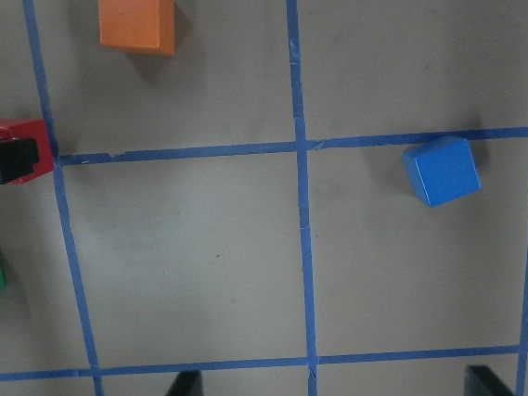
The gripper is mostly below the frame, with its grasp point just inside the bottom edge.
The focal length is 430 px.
* **distance from fingertips to the red block at (x=23, y=129):** 35.9 centimetres.
